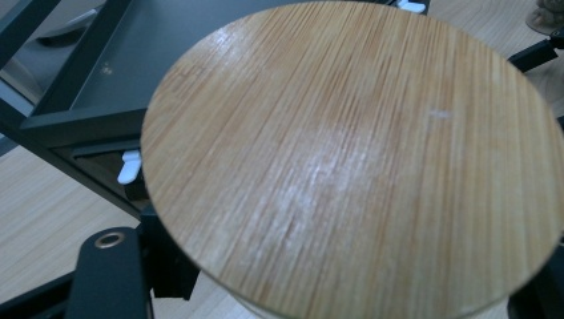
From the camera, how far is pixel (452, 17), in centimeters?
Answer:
38.3 cm
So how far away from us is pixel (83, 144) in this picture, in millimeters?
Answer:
174 mm
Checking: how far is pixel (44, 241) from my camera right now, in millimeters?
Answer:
280 mm
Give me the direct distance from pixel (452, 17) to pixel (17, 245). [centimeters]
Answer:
56.9 cm
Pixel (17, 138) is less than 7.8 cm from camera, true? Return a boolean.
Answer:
false
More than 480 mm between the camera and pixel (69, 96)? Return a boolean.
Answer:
false
